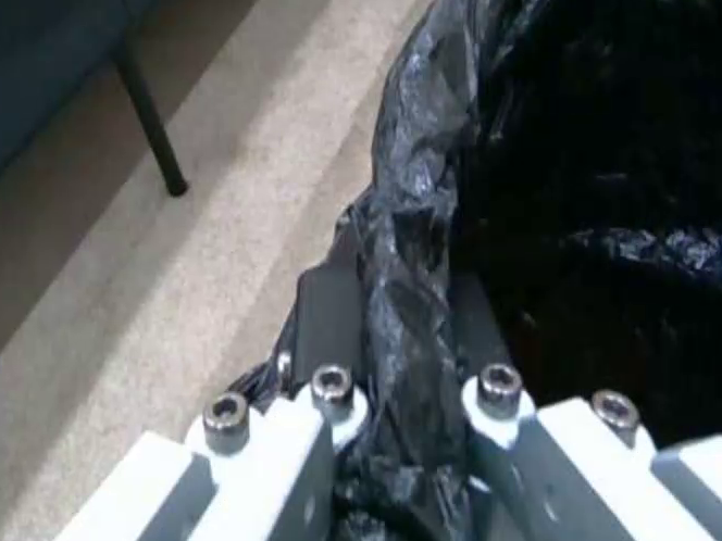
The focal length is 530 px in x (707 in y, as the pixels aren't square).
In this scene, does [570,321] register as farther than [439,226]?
Yes

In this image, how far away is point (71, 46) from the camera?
516mm

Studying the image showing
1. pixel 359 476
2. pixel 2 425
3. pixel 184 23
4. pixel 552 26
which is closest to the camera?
pixel 359 476

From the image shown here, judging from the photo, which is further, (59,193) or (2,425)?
(59,193)

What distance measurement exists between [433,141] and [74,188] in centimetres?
80.0

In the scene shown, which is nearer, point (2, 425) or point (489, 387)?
point (489, 387)

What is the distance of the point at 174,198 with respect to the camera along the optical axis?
728 mm

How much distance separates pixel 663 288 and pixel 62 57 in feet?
1.767

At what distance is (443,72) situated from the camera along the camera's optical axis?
0.123m

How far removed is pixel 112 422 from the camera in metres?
0.549

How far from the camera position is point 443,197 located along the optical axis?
0.370 feet

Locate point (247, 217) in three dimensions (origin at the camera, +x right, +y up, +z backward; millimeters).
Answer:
(-148, 52, -683)

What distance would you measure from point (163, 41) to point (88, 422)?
24.40 inches

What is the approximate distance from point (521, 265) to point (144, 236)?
1.988 ft

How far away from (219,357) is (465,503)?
51.1cm

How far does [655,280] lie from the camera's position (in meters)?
0.199

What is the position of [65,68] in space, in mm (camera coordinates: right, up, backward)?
(-297, 152, -514)

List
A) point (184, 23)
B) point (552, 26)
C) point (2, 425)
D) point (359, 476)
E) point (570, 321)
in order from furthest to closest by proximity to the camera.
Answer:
point (184, 23), point (2, 425), point (570, 321), point (552, 26), point (359, 476)

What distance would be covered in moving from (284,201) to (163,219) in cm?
16.9

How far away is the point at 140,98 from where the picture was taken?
2.149 ft

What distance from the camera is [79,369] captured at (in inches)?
23.24

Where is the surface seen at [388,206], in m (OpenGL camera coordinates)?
(0.006, 0.010, -0.111)

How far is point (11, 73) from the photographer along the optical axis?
46.1cm
